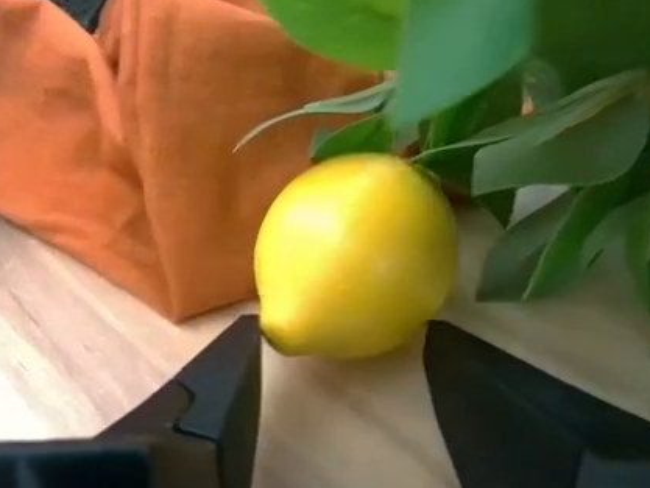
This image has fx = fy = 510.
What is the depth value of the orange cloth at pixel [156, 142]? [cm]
12.1

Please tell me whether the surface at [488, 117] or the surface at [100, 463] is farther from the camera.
surface at [488, 117]

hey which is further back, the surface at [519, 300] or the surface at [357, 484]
surface at [519, 300]

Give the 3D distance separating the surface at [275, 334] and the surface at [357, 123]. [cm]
5.6

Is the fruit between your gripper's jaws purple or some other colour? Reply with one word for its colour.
Yellow

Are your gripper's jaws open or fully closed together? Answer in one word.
Open

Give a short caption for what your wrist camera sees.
Gripper around a lemon near leaves

